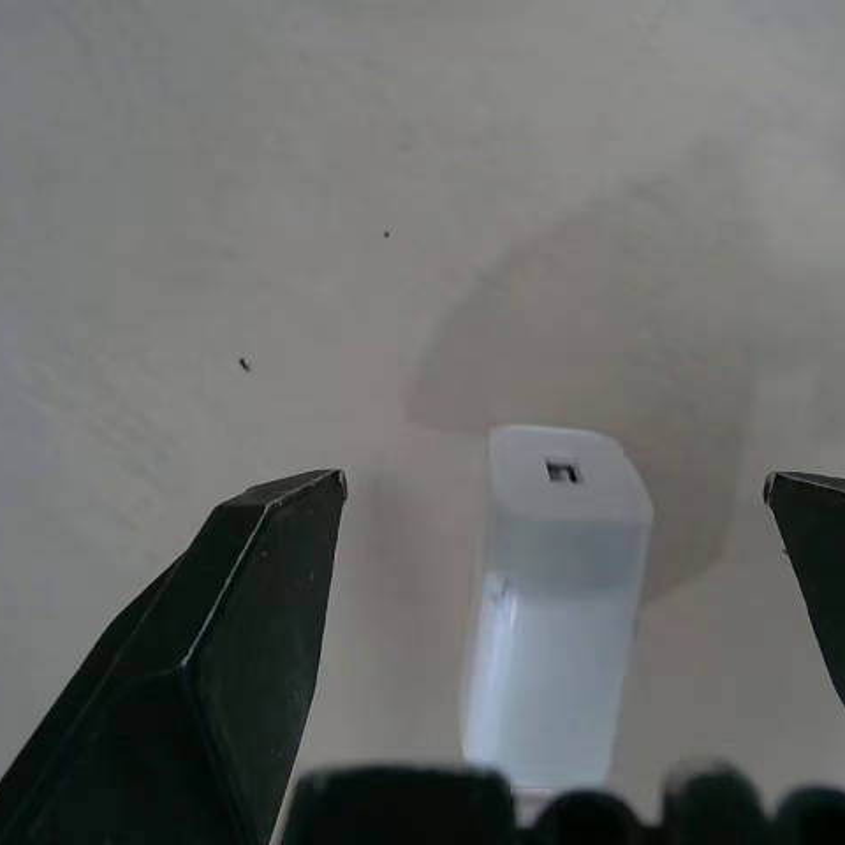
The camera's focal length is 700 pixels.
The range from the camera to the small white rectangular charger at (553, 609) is 4 in.
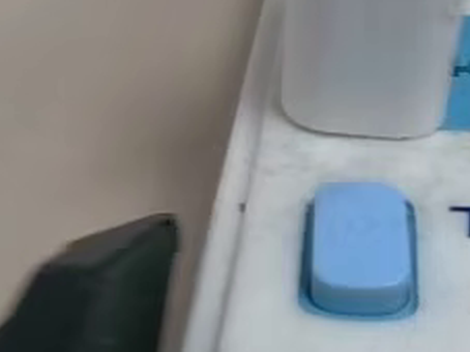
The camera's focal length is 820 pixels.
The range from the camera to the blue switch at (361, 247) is 4 in.
